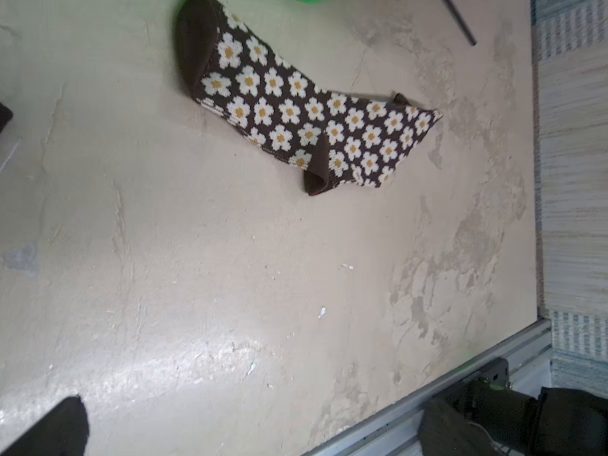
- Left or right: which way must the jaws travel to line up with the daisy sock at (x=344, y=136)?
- right
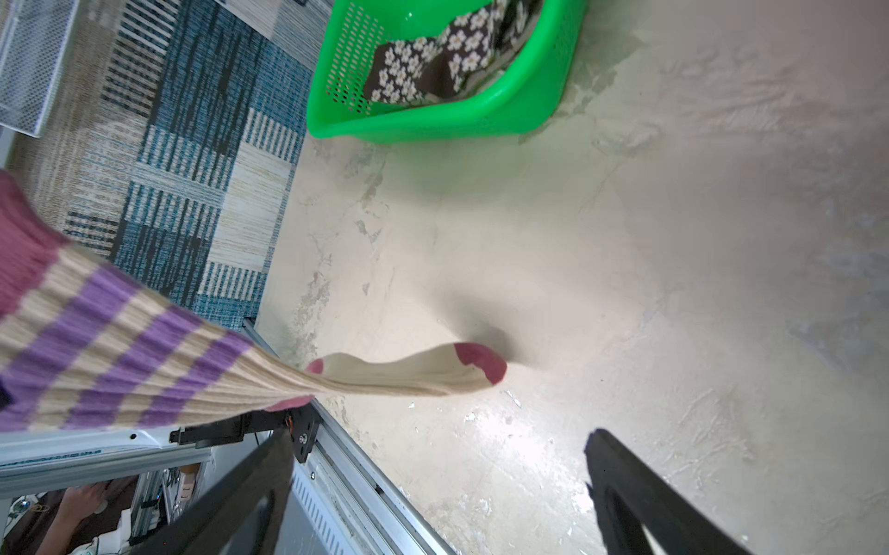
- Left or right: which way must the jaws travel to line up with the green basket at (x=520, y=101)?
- right
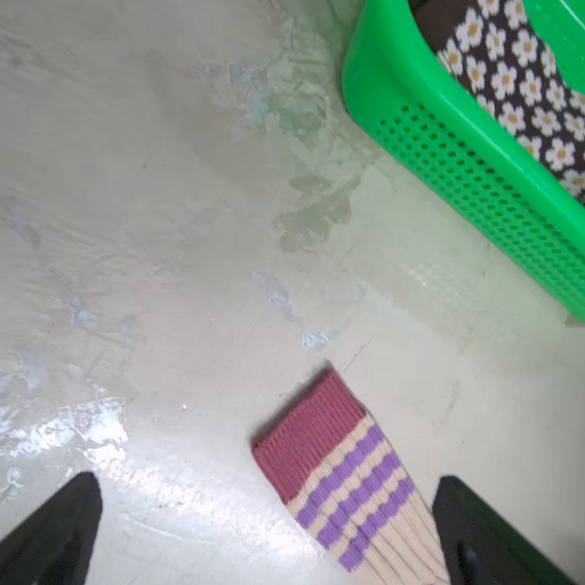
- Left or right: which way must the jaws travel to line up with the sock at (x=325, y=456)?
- right
